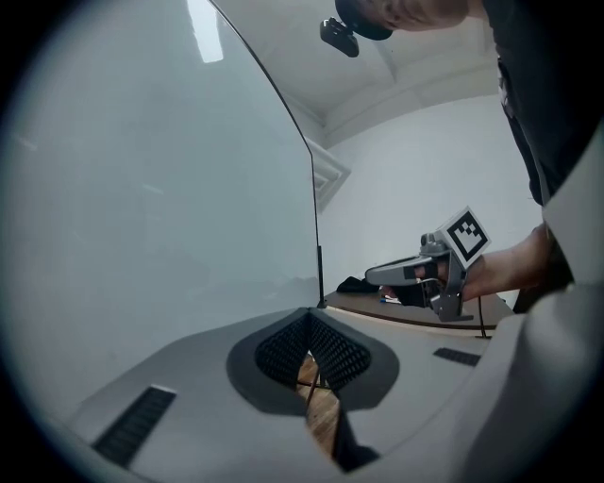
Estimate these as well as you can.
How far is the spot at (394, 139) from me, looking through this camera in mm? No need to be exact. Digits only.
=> 1277
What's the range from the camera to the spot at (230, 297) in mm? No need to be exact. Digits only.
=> 210
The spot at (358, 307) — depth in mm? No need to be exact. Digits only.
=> 842
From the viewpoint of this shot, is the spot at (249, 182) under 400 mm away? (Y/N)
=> Y
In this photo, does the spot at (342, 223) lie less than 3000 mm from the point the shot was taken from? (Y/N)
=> Y
